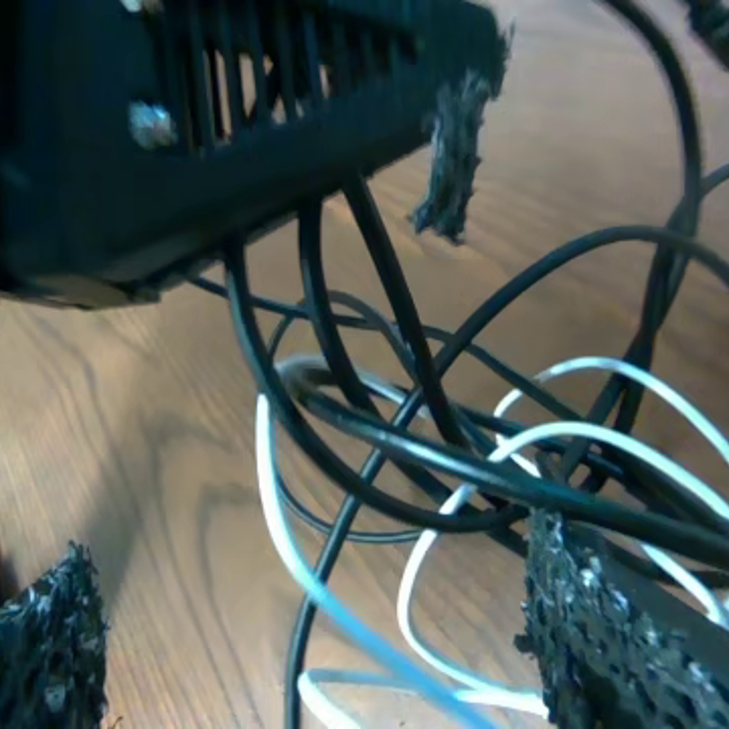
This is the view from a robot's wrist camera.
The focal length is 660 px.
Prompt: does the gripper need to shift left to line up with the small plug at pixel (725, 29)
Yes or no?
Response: No

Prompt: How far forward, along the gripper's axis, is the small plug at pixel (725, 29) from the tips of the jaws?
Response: 8.3 centimetres

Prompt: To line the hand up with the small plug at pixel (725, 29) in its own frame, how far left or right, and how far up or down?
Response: 9.2 centimetres right and 7.8 centimetres up

